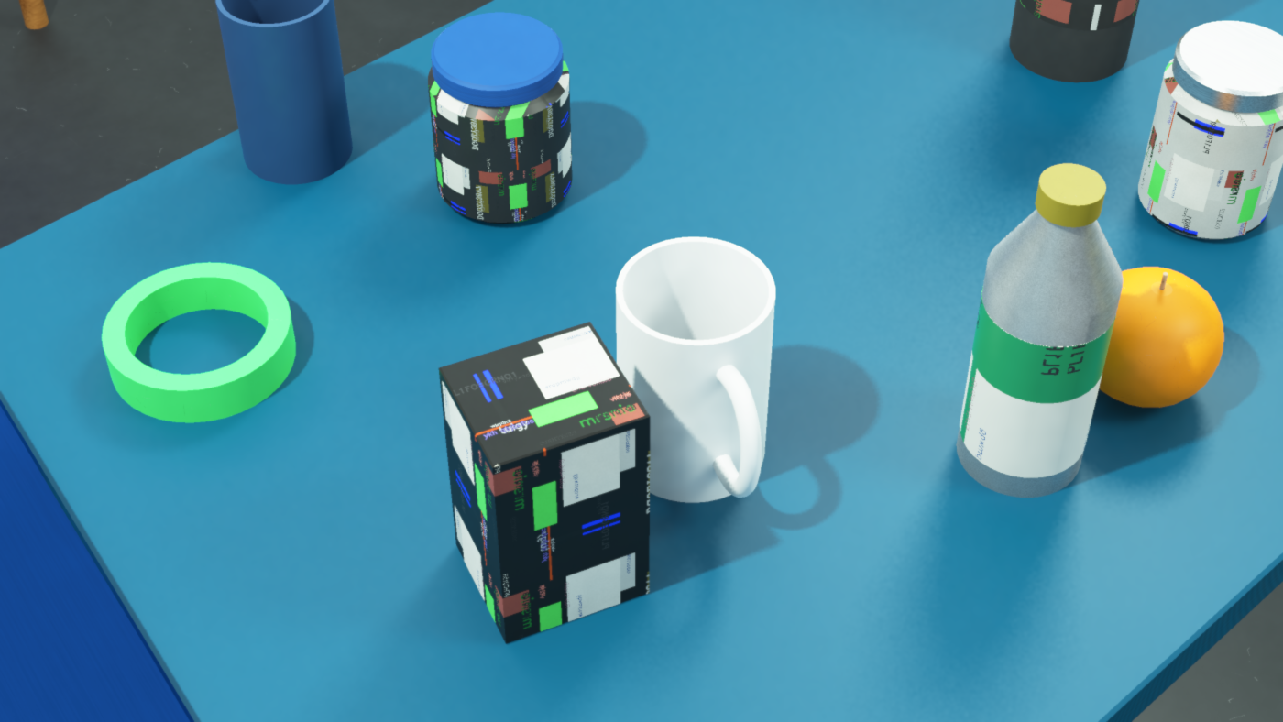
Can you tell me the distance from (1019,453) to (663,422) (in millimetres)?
179

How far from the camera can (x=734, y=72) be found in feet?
4.089

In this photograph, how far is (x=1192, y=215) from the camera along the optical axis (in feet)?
3.660

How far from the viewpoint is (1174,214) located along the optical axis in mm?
1122

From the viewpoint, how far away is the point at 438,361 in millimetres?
1059

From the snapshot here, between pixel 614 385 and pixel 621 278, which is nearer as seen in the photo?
pixel 614 385

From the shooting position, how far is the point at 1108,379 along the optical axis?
100.7cm

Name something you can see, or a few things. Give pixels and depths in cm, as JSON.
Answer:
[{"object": "jar", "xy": [500, 117], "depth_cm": 108.0}]

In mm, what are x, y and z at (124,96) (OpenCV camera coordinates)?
(-609, -311, 2299)

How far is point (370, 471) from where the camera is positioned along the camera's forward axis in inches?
39.43

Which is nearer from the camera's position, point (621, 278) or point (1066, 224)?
point (1066, 224)

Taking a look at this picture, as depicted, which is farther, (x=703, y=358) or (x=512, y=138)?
(x=512, y=138)

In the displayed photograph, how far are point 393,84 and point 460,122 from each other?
6.50 inches

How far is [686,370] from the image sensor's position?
0.921 m

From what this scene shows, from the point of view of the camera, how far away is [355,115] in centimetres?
121.4

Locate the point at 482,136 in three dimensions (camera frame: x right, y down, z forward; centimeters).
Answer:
(-8.9, -12.5, 108.9)

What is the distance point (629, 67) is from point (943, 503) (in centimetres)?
40.4

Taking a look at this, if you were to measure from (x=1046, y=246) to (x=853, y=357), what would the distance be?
0.187 meters
